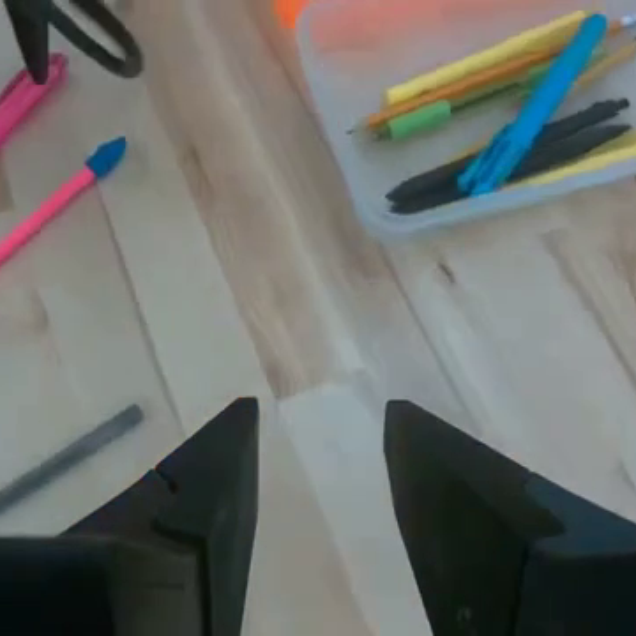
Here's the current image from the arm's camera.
Suppose I rotate this shot 90° clockwise to make it portrait. Will the pink pen @ column 22, row 96 sit lower or higher in the frame than the blue pen @ column 497, row 161? higher
A hand sweeping in sideways from the left side of the frame would come level with which one first, the blue pen @ column 497, row 161 or the pink pen @ column 22, row 96? the pink pen
